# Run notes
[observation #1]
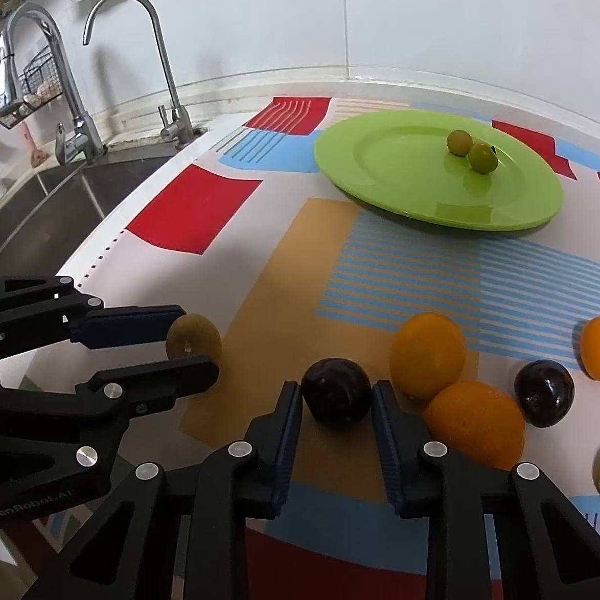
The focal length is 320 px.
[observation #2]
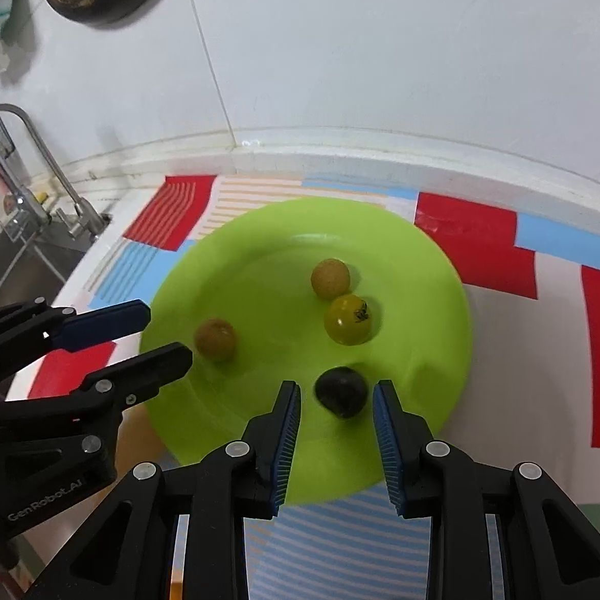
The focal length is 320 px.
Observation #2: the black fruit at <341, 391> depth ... 15 cm
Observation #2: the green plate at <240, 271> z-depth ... 23 cm
